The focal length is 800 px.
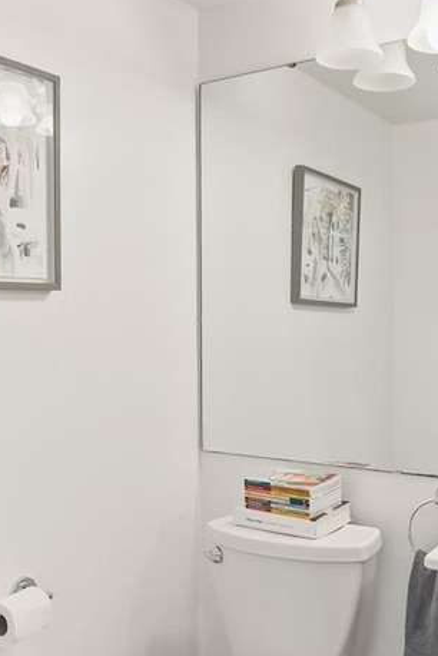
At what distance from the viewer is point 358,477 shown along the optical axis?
2.08 metres

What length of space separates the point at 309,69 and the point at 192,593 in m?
1.53

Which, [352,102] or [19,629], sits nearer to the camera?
[19,629]

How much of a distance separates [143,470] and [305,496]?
475mm

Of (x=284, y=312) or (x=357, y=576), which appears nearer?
(x=357, y=576)

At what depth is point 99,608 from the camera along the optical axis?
2.03 m

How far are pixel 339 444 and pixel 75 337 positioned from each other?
753 mm

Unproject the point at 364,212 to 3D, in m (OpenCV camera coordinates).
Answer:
(0.38, -0.30, 2.08)

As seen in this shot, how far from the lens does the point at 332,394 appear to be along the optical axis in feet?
7.07

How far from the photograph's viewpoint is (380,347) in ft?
6.76

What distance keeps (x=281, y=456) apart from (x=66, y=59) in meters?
1.17

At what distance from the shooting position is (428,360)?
6.47 feet

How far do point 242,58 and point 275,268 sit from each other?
598 mm

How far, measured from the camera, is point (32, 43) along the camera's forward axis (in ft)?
6.16

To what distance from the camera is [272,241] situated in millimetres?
2269

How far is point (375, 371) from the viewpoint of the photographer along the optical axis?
207cm

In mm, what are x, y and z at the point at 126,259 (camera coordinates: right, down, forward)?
(-243, -178, 2147)

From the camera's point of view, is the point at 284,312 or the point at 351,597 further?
the point at 284,312

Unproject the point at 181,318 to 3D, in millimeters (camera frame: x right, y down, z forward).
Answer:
(-109, -25, 2343)

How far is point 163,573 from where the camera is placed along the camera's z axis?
7.38 ft

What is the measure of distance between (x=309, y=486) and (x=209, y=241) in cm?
80
